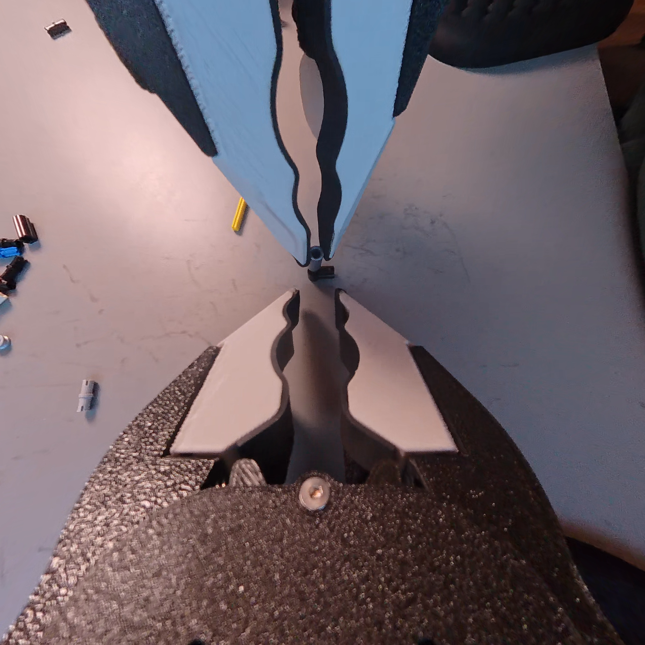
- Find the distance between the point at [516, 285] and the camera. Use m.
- 0.167 m.
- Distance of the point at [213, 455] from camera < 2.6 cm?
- No.
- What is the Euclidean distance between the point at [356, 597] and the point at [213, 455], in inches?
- 1.5 in.
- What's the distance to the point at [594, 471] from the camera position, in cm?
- 14.0 cm.
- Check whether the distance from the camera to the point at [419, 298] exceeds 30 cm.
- No.
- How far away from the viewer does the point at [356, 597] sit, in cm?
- 4.0 cm.
